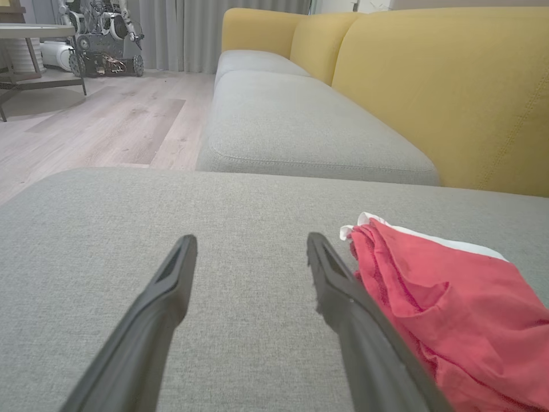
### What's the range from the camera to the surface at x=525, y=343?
17.0 cm

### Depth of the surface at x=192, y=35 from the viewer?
318.5 cm

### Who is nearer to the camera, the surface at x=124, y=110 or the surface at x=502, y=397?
The surface at x=502, y=397

